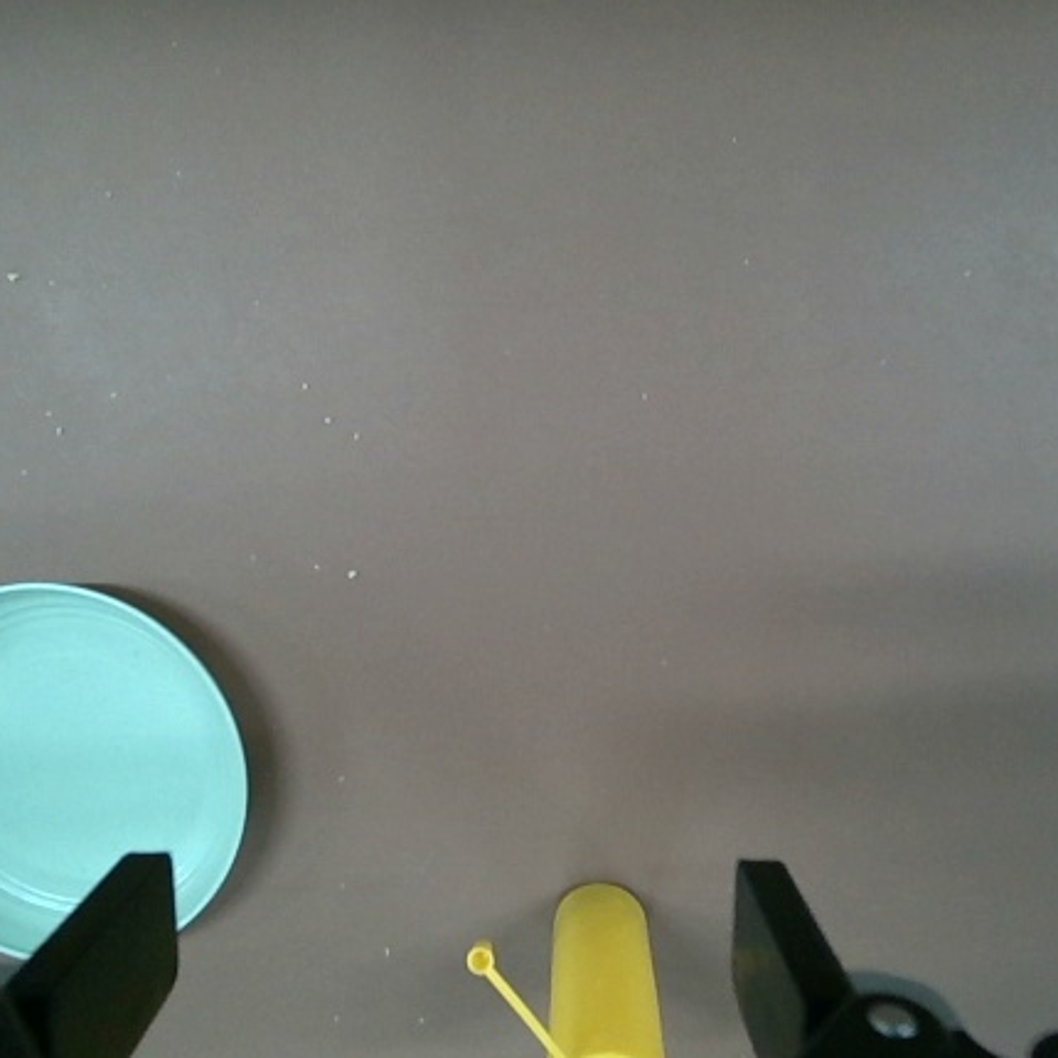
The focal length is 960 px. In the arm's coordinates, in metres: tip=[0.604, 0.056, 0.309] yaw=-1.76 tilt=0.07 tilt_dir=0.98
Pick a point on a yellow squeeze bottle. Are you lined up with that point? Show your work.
Yellow squeeze bottle: pixel (601, 1039)
Where the gripper would land: (543, 599)
Offset right in the image ≈ 0.026 m
Offset up in the image ≈ -0.155 m
Image right, in the arm's axes = (cos(yaw), sin(yaw)) = (cos(-1.76), sin(-1.76)) = (-0.188, -0.982)
Image up, in the arm's axes = (-sin(yaw), cos(yaw)) = (0.982, -0.188)
Move = offset right × image right + offset up × image up = 0.026 × (-0.188, -0.982) + (-0.155) × (0.982, -0.188) = (-0.157, 0.004) m
Goal = tip + move = (0.604, 0.056) + (-0.157, 0.004) = (0.447, 0.060) m
Distance to move = √((-0.157)² + 0.004²) = 0.157 m
Lined up (within 0.02 m)? 0.157 ≥ 0.02, so no
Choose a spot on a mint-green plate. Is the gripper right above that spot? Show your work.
Mint-green plate: pixel (47, 736)
Where the gripper would land: (543, 599)
Offset right in the image ≈ -0.259 m
Offset up in the image ≈ -0.072 m
Image right, in the arm's axes = (cos(yaw), sin(yaw)) = (cos(-1.76), sin(-1.76)) = (-0.188, -0.982)
Image up, in the arm's axes = (-sin(yaw), cos(yaw)) = (0.982, -0.188)
Move = offset right × image right + offset up × image up = -0.259 × (-0.188, -0.982) + (-0.072) × (0.982, -0.188) = (-0.022, 0.268) m
Goal = tip + move = (0.604, 0.056) + (-0.022, 0.268) = (0.582, 0.324) m
Distance to move = √((-0.022)² + 0.268²) = 0.269 m
Lined up (within 0.02 m)? 0.269 ≥ 0.02, so no
